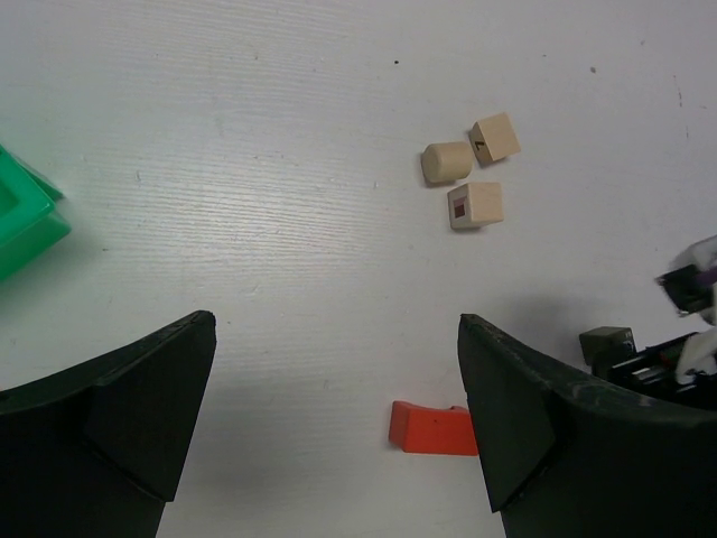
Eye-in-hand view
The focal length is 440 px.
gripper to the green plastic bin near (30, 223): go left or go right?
left
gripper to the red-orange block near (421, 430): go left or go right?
right
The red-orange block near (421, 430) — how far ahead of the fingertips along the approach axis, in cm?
approximately 2.7 centimeters
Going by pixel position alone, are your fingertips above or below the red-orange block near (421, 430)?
above
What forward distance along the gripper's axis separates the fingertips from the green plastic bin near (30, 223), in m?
approximately 0.064 meters
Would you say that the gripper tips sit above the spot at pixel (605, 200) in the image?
no
